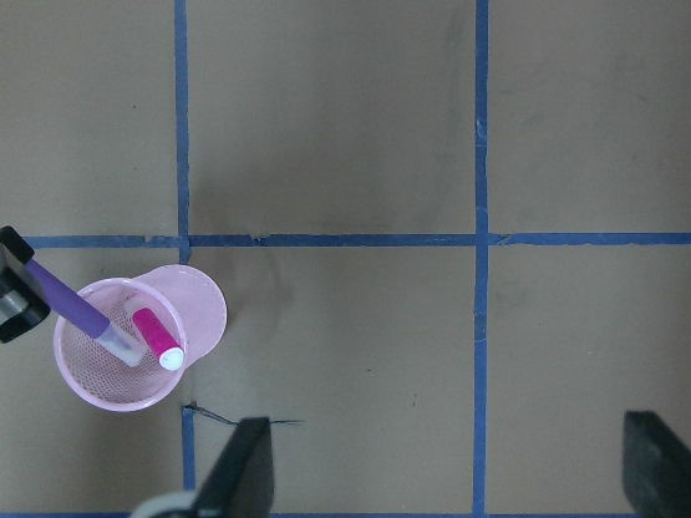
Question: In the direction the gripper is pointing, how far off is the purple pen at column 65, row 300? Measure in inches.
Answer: Estimated 8 in.

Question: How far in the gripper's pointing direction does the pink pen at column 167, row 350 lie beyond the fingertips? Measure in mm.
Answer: Around 207 mm forward.

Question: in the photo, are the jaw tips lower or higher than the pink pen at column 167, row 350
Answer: The jaw tips are lower in the photo.

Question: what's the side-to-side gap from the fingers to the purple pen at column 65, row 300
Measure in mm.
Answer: I'd say 218 mm to the left.

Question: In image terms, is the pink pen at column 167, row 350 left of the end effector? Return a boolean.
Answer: True

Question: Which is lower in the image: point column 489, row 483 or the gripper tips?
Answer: In the image, point column 489, row 483 appears lower than the gripper tips.

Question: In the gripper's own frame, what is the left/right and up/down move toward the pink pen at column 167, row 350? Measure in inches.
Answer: It's 6 in to the left and 2 in down in the gripper's frame.

